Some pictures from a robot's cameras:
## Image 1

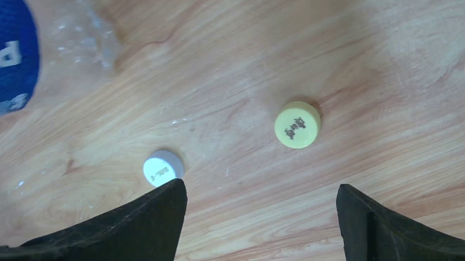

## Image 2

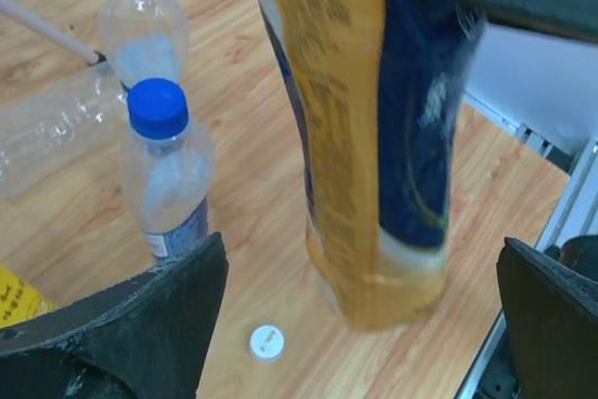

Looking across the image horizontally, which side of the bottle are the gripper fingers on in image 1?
right

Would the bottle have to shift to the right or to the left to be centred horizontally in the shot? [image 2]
right

